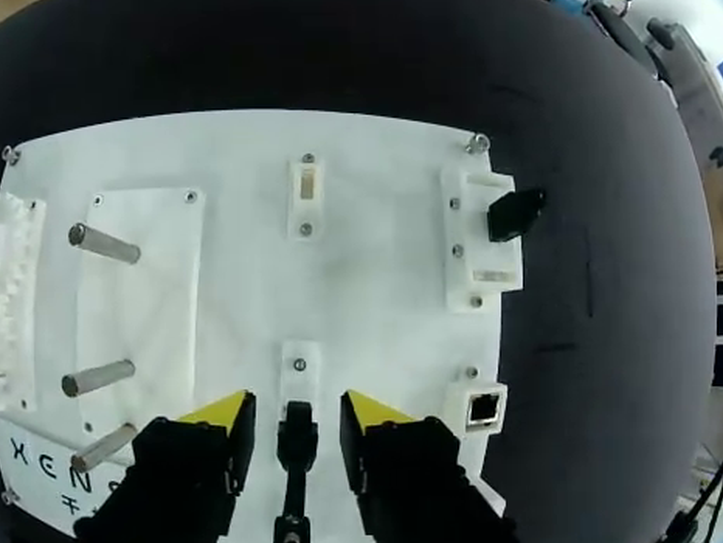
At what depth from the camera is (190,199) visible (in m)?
0.124

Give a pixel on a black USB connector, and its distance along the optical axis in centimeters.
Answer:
[295, 435], 9.7 centimeters

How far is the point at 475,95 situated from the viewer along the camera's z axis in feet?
0.564

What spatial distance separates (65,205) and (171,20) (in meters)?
0.142

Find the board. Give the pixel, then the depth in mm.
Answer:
(374, 272), 139 mm

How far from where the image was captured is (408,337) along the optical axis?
13.9 centimetres

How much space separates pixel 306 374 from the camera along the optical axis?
12.7cm

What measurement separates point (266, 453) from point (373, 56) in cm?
21.4

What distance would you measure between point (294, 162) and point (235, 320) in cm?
7.3

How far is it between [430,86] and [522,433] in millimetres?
203

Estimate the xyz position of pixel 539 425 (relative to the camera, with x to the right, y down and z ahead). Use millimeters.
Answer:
(108, 88, 157)

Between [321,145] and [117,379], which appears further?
[321,145]

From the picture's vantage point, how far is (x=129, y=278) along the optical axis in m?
0.114

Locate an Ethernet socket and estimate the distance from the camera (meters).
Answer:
[484, 408], 0.124 meters

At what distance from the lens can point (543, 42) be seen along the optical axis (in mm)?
199

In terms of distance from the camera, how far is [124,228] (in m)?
0.116

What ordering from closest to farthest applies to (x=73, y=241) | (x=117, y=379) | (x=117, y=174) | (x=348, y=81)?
(x=73, y=241) < (x=117, y=379) < (x=117, y=174) < (x=348, y=81)

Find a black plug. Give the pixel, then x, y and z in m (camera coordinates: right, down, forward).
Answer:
(511, 208), at (0.055, -0.022, 0.109)

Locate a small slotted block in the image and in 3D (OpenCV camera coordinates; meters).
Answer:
(306,182), at (-0.021, -0.035, 0.124)

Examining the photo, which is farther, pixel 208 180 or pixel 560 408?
pixel 560 408

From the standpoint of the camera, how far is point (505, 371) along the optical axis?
0.509 ft

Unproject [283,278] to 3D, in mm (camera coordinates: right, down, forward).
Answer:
(-32, 3, 132)
